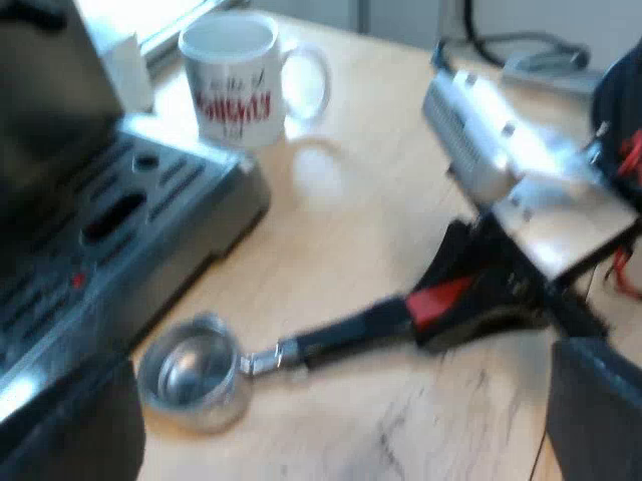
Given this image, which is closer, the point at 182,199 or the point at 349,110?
the point at 182,199

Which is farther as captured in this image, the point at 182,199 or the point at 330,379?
the point at 182,199

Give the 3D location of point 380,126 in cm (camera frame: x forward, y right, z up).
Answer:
(57.4, 4.9, 12.2)

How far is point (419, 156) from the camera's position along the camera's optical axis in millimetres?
541

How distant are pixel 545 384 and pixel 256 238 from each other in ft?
0.75

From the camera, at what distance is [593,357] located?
0.11 m

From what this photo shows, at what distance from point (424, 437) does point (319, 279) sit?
13.8cm

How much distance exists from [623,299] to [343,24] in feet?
3.88

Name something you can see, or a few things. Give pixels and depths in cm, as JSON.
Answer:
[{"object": "white mug", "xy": [236, 80], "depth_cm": 49.1}, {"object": "metal holder", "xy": [191, 371], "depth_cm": 35.8}]

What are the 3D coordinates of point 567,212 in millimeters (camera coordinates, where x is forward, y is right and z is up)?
(308, 120, 22)

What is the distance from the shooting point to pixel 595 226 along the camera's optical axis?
0.30m

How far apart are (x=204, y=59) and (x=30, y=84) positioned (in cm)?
13.0

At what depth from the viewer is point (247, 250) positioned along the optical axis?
18.12 inches

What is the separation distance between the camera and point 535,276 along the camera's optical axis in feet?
1.02

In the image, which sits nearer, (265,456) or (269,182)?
(265,456)

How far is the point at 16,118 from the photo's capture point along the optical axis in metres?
0.41

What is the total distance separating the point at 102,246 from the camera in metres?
0.39

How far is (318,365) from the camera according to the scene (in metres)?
0.38
